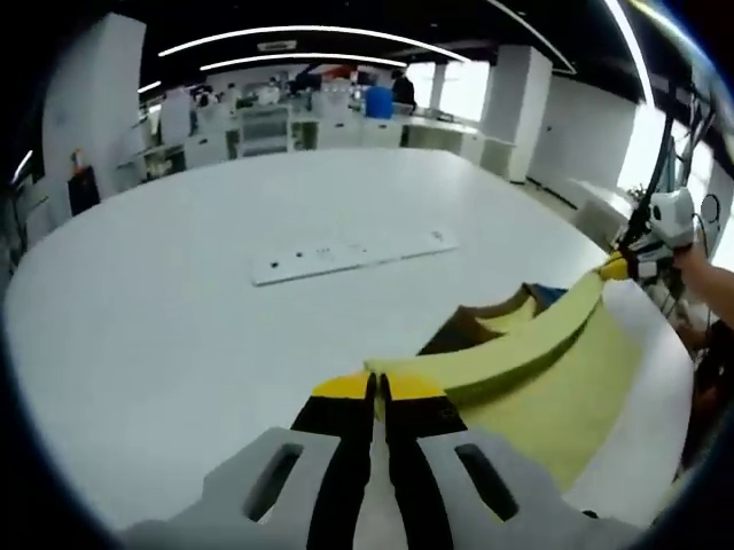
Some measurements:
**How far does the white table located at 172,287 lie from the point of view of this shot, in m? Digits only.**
0.216

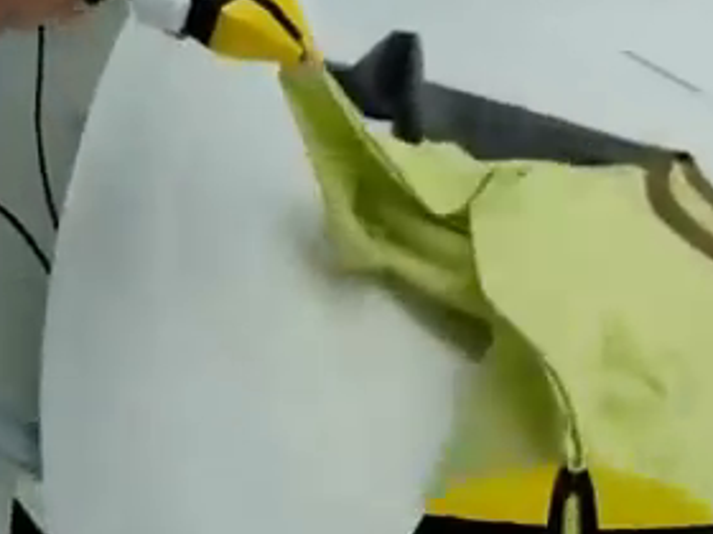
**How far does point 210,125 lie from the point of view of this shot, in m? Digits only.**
0.453

